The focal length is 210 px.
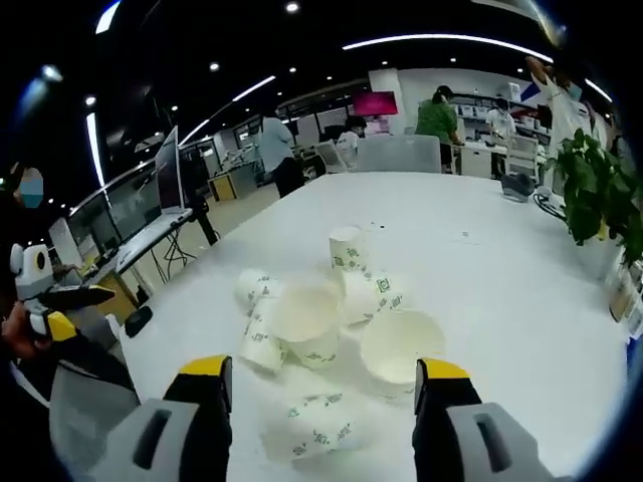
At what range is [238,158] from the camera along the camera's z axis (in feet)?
15.893

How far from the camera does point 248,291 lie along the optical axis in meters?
0.305

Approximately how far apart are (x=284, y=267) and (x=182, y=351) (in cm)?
27.1

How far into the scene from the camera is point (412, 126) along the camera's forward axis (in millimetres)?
3546

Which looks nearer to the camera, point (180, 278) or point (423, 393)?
point (423, 393)

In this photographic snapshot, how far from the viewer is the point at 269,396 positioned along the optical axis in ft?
0.690

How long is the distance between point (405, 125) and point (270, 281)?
4.594m

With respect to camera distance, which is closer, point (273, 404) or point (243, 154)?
point (273, 404)

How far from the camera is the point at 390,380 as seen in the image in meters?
0.133

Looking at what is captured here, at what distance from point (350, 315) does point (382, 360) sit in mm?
103

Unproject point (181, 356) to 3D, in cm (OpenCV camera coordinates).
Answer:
(-24.2, 17.4, 27.4)

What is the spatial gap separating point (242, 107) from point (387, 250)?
20.105 feet

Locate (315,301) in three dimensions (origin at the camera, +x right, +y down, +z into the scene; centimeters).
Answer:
(-0.6, 4.6, 21.1)

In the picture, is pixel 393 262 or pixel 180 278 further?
pixel 180 278

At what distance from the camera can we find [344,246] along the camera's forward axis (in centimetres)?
31.7

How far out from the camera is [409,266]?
1.174 ft

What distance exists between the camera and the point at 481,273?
29.3 centimetres

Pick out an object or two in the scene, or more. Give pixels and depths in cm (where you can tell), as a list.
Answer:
- upright open cup (402, 346): 15.4 cm
- tipped cup (316, 431): 12.4 cm
- potted plant (597, 190)
